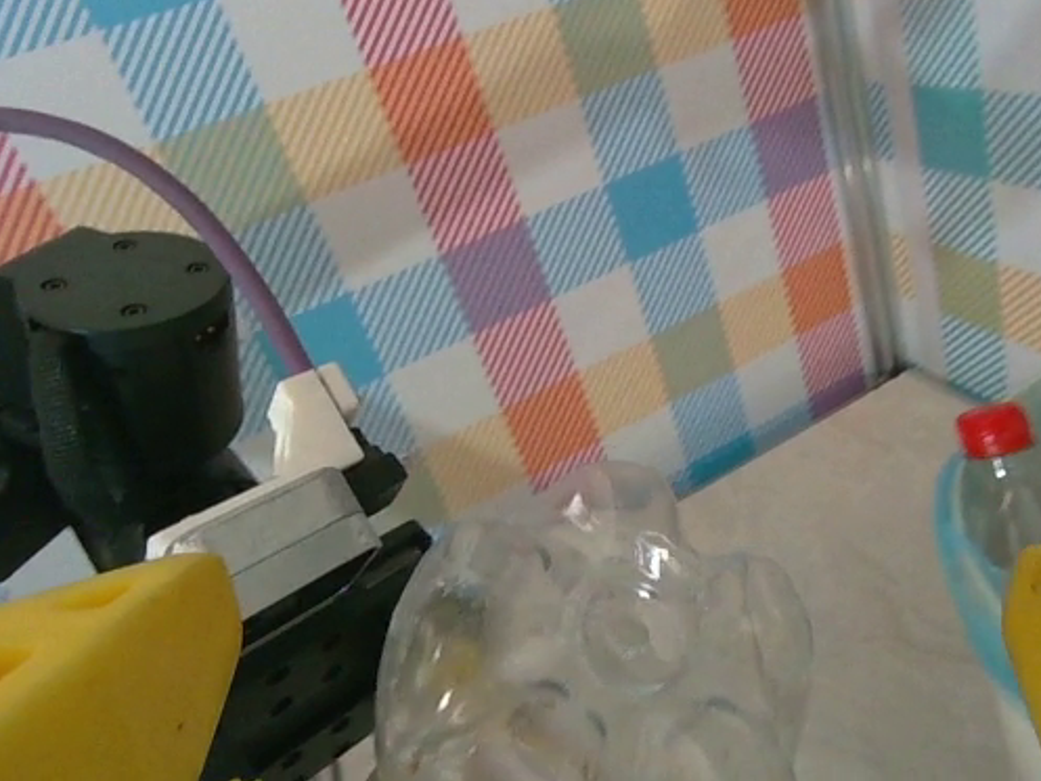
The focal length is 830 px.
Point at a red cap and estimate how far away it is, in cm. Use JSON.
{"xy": [995, 432], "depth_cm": 36.0}
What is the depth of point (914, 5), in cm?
76.6
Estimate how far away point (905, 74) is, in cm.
81.5
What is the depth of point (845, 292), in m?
0.979
